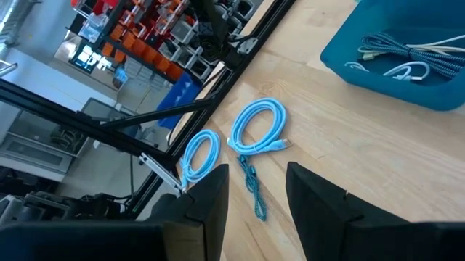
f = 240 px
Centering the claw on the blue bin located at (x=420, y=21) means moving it two hundred fifty-three millimetres to the right and eighty-six millimetres up.
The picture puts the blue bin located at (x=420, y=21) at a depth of three hundred thirty-one millimetres.
